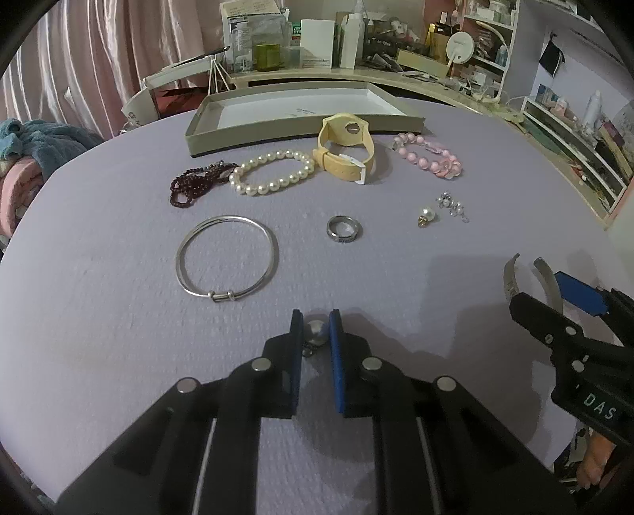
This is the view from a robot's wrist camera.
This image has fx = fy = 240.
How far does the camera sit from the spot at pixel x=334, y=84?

35.8 centimeters

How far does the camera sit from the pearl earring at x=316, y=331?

12.2 centimeters

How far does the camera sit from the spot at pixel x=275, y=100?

34.9 centimeters

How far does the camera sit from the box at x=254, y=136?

23.7 centimeters

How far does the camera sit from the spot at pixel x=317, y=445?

9.2 centimeters

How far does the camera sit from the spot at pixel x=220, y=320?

12.9 centimeters

